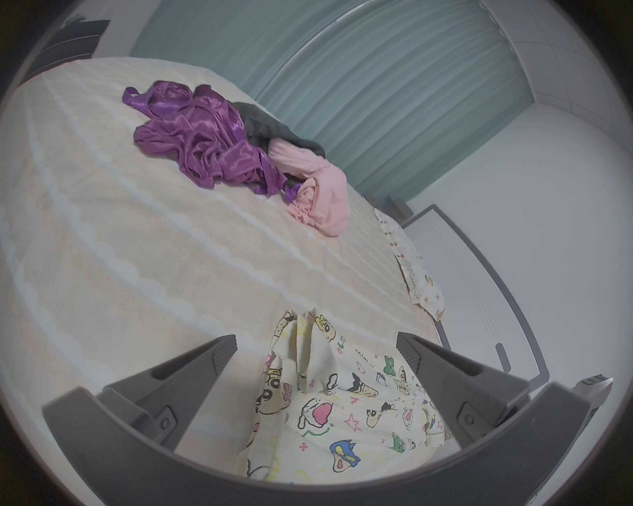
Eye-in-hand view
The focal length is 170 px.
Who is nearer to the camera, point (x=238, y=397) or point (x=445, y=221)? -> point (x=238, y=397)
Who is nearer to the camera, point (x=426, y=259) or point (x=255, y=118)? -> point (x=255, y=118)
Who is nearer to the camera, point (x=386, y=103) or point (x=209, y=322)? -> point (x=209, y=322)
